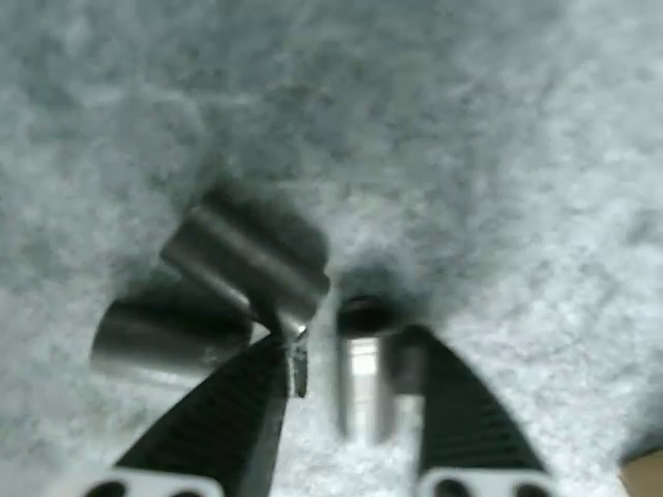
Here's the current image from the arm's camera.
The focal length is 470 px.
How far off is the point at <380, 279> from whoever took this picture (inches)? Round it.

About 4 inches.

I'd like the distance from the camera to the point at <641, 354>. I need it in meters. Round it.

About 0.12 meters.

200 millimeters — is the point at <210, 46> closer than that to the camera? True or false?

True.

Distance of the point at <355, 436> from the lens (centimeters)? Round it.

About 12 centimeters.

